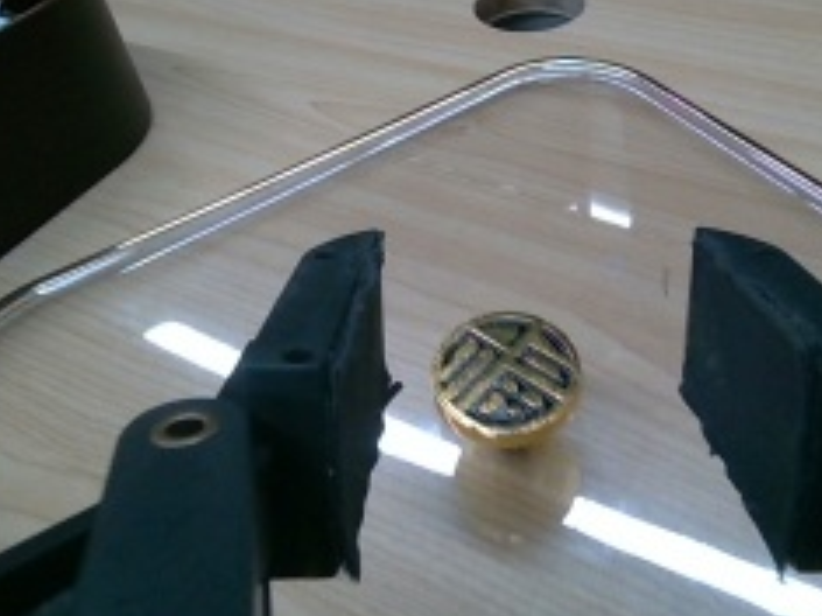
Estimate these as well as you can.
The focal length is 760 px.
Question: what depth is the gold knob at <508, 379> at
Tell me briefly.
Answer: Looks like 16.4 cm.

Question: Am I right that the gold knob at <508, 379> is wider than 7 cm?
Answer: No

